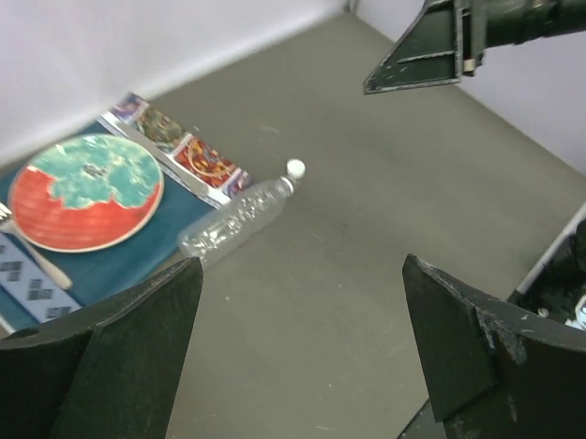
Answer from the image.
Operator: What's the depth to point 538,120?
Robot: about 768 mm
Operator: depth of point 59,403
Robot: about 71 mm
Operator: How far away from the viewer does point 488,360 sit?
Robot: about 86 mm
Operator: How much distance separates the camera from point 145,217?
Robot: about 556 mm
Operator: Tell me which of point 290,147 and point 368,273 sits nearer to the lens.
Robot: point 368,273
